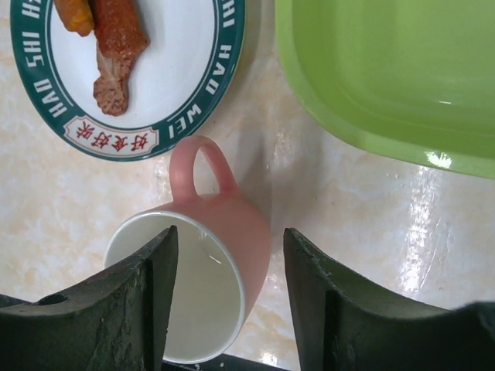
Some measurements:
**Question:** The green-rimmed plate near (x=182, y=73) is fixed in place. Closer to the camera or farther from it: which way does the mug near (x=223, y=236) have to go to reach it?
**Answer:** Farther

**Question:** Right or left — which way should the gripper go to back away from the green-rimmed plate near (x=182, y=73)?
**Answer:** Right

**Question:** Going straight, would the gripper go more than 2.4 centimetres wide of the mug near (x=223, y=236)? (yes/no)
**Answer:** No

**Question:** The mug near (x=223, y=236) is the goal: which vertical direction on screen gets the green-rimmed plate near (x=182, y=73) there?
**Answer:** Down

